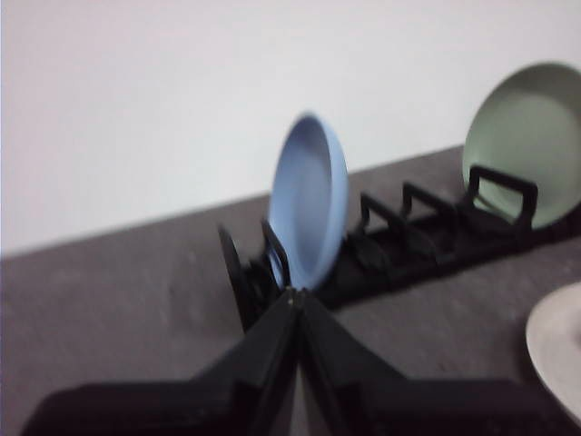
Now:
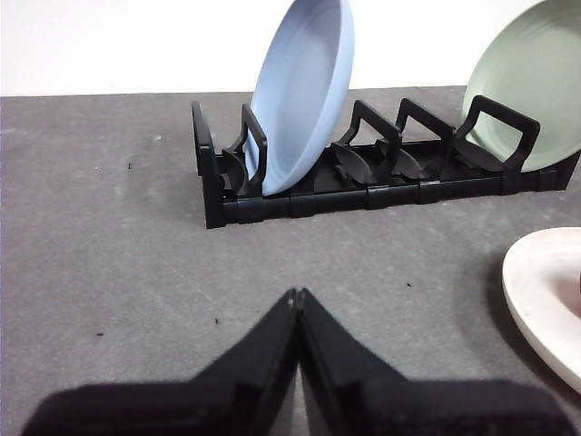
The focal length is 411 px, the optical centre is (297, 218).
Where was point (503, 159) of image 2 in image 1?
[512, 219]
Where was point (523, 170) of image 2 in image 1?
[533, 228]
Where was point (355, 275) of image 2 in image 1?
hidden
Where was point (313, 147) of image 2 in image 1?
[326, 252]
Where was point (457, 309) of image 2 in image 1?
hidden
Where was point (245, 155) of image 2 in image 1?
[270, 262]
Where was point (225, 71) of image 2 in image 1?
[243, 181]
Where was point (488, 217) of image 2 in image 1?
[509, 281]
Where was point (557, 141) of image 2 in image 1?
[559, 195]
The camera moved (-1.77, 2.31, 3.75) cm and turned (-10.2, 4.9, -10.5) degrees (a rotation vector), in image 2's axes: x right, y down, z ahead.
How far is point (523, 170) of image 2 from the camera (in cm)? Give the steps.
Same point in image 1: (533, 228)
Lens distortion: small
With the camera's turn undone = (533, 228) rotated by (10.2, -4.9, 10.5) degrees = (490, 194)
Disparity in x = 490 - 523 = -33 px
Pixels from centre = 490 - 297 = 193 px
Depth = (focal length × move right - pixels from centre × move ahead) / disparity = (411 × (-1.77) - 193 × 3.75) / (-33) = (-727.47 - 723.75) / (-33) = -1451.22 / (-33) = 44.0 cm
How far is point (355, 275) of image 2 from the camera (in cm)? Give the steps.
Same point in image 1: hidden, so can't triangulate
Depth by eye ≈ 32.6 cm
